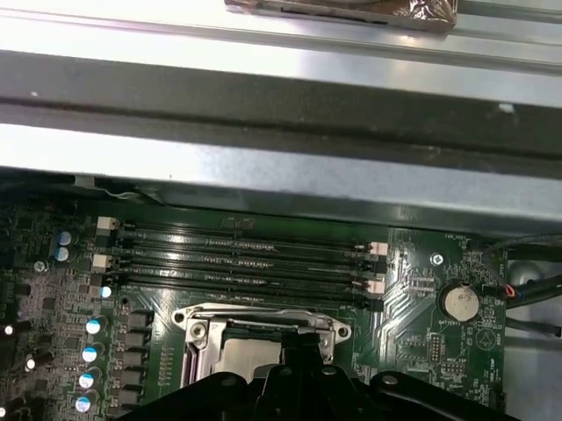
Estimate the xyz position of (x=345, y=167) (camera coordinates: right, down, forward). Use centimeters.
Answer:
(1.1, -0.8, 5.6)

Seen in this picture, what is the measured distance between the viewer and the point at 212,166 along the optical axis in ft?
0.182

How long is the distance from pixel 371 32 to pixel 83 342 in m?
0.269

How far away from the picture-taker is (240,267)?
0.655 feet

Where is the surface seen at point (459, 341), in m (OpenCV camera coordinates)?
(0.106, 0.074, 0.202)

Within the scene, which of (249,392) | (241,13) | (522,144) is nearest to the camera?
(522,144)

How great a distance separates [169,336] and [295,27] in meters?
0.216

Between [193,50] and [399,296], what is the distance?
0.682 feet

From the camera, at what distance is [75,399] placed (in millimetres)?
192

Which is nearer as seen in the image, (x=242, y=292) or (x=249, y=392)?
(x=249, y=392)

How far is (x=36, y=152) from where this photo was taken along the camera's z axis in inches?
2.15

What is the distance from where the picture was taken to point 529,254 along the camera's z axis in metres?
0.220

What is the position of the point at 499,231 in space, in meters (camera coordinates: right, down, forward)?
(0.119, 0.009, 0.187)

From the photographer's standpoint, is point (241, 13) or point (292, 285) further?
point (241, 13)

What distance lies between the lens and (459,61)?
0.242 meters

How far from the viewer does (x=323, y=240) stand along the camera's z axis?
0.662 ft

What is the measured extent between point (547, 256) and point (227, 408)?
0.226 m

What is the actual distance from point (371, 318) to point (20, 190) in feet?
0.654

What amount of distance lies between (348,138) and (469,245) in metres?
0.183

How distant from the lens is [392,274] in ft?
0.667

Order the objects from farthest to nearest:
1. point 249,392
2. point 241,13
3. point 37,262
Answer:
point 241,13
point 37,262
point 249,392

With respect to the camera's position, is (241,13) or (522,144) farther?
(241,13)

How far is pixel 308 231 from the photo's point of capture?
202 mm
